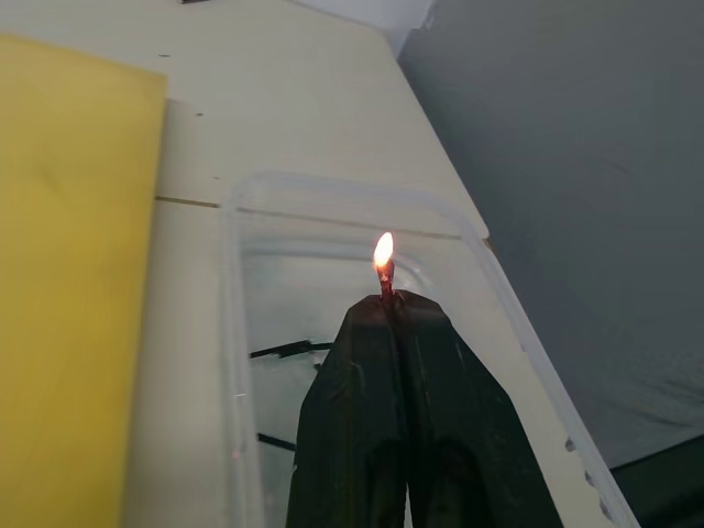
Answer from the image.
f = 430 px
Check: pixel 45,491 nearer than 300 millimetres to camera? Yes
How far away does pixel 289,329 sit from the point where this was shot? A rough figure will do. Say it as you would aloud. Two hundred twenty-four millimetres
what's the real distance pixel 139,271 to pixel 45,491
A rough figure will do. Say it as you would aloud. Ninety-five millimetres
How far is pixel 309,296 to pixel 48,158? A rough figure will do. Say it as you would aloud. One hundred fifty-nine millimetres
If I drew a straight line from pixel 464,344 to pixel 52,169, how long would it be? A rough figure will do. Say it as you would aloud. Two hundred forty-two millimetres
